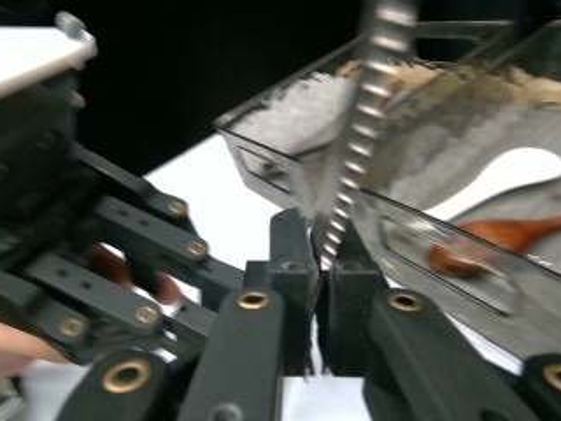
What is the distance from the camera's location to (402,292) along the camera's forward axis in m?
0.072

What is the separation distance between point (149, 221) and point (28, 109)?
0.059 meters

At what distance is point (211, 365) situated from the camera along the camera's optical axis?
5.3 centimetres

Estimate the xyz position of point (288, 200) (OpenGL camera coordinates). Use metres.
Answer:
(0.007, 0.009, -0.341)

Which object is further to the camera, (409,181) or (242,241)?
(242,241)

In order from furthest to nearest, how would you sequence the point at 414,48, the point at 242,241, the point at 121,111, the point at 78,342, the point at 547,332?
the point at 121,111 > the point at 414,48 > the point at 242,241 > the point at 547,332 > the point at 78,342

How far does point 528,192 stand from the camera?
290 mm

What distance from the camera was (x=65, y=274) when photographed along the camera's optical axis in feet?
0.433

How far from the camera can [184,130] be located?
0.710 metres

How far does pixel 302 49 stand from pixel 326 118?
1.578ft

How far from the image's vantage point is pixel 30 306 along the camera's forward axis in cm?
11.8

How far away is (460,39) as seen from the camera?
0.406m

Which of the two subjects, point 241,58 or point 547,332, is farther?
point 241,58

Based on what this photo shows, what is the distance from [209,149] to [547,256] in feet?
1.317

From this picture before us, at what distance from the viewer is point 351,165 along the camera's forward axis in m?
0.069

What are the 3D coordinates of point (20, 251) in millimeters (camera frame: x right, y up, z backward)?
(-92, -15, -130)

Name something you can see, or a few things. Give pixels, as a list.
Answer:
- toothed blade [353,148]

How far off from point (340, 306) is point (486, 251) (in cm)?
12.9
